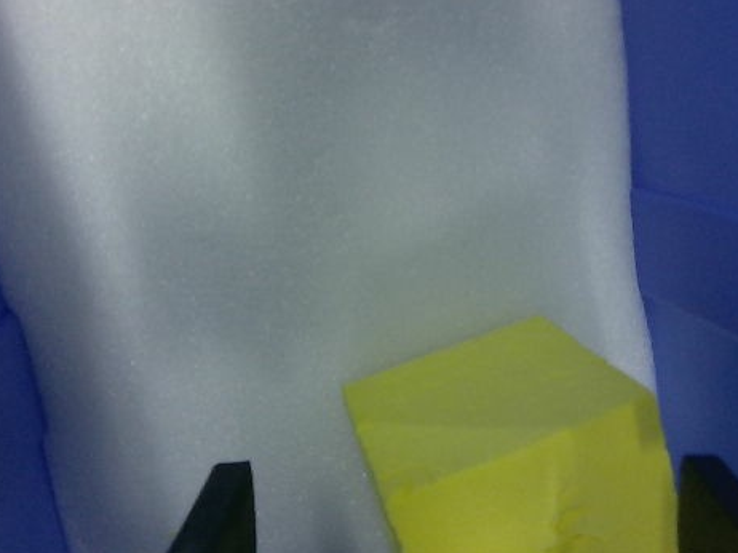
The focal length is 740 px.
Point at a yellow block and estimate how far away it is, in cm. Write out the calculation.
Location: (529, 469)
Edge pixels: (386, 510), (665, 447)
Apparent size = sqrt((665 - 386)^2 + (510 - 447)^2) = 286 px
Real size ≈ 6.2 cm
Distance = focal length * real size / apparent size = 740 * 6.2 / 286 = 16.0 cm
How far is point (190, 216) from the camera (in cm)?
19.2
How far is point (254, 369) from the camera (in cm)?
20.1
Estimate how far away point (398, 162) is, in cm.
20.2
